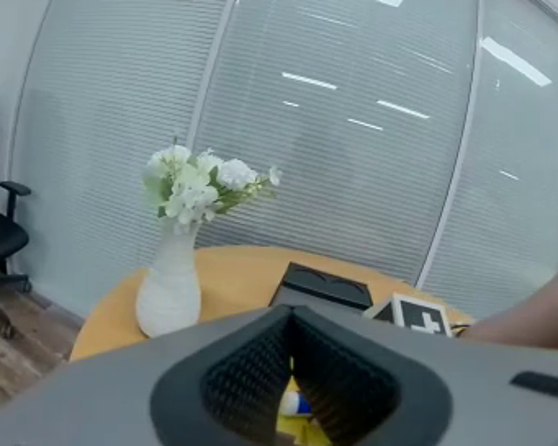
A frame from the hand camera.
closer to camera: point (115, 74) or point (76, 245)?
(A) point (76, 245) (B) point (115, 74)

(B) point (115, 74)

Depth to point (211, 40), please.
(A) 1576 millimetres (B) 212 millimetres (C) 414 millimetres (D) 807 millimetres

(D) 807 millimetres

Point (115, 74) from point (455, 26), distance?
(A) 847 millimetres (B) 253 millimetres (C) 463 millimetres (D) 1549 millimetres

(D) 1549 millimetres

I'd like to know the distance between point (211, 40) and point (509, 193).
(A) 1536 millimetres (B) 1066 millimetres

(A) 1536 millimetres

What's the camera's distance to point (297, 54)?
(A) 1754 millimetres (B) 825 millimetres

(B) 825 millimetres

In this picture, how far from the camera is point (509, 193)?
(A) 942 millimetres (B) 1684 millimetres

(A) 942 millimetres

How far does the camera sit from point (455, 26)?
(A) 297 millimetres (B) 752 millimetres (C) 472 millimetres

(B) 752 millimetres

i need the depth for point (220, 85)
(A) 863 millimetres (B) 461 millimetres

(A) 863 millimetres

